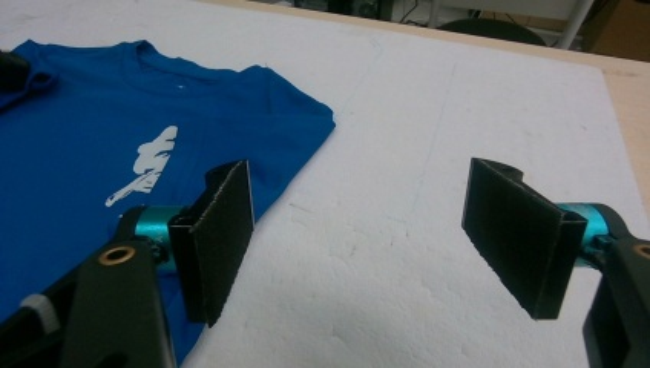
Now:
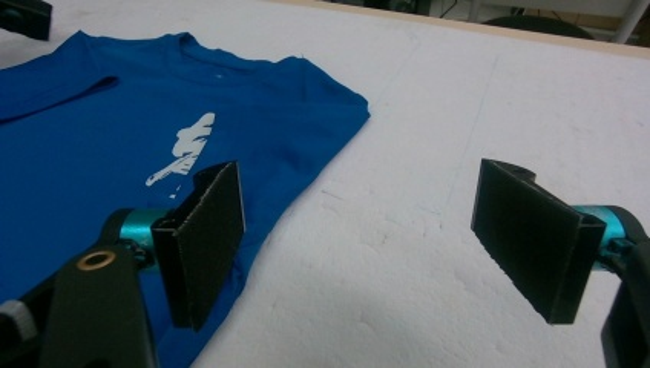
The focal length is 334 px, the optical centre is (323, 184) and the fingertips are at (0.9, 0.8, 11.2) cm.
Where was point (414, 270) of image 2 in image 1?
[383, 280]
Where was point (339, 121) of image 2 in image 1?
[305, 132]
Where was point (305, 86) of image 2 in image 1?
[270, 96]
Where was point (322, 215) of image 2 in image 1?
[291, 229]
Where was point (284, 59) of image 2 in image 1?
[248, 68]
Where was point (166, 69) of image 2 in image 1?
[123, 80]
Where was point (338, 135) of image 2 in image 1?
[304, 146]
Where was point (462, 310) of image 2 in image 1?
[429, 317]
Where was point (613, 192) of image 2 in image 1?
[562, 194]
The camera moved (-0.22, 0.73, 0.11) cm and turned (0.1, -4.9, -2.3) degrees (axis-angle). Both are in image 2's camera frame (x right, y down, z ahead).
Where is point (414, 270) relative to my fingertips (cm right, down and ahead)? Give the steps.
Match in image 1: (383, 280)
Lens distortion: small
With the camera's turn undone = (383, 280) rotated by (-0.1, 4.9, 2.3) degrees = (409, 285)
Shift in y = 285 - 270 = 15 px
Pixels from centre = 285 - 184 = 101 px
Depth = (focal length * move down - pixels from centre * move ahead) / shift = (334 * 0.73 - 101 * 0.11) / 15 = (243.82 - 11.11) / 15 = 232.71 / 15 = 15.5 cm
Right of the camera = (x - centre x) * depth / focal length = (414 - 323) * 15.5 / 334 = 4.2 cm
Down from the camera = (y - centre y) * depth / focal length = (270 - 184) * 15.5 / 334 = 4.0 cm
Offset = (right, down, depth) - fingertips = (4.2, 4.0, 15.5) - (0.9, 0.8, 11.2) = (3.3, 3.2, 4.3) cm
Is that point where the fingertips would close? no
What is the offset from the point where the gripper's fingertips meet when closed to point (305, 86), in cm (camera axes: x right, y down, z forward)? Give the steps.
Match in image 1: (270, 96)
Lens distortion: small
With the camera's turn undone = (270, 96) rotated by (-0.1, 4.9, 2.3) degrees = (302, 96)
Shift in y = 96 - 86 = 10 px
Pixels from centre = 96 - 184 = -88 px
Depth = (focal length * move down - pixels from centre * move ahead) / shift = (334 * 0.73 - (-88) * 0.11) / 10 = (243.82 - (-9.68)) / 10 = 253.5 / 10 = 25.4 cm
Right of the camera = (x - centre x) * depth / focal length = (305 - 323) * 25.4 / 334 = -1.4 cm
Down from the camera = (y - centre y) * depth / focal length = (86 - 184) * 25.4 / 334 = -7.5 cm
Offset = (right, down, depth) - fingertips = (-1.4, -7.5, 25.4) - (0.9, 0.8, 11.2) = (-2.3, -8.3, 14.2) cm
Is that point where the fingertips would close? no
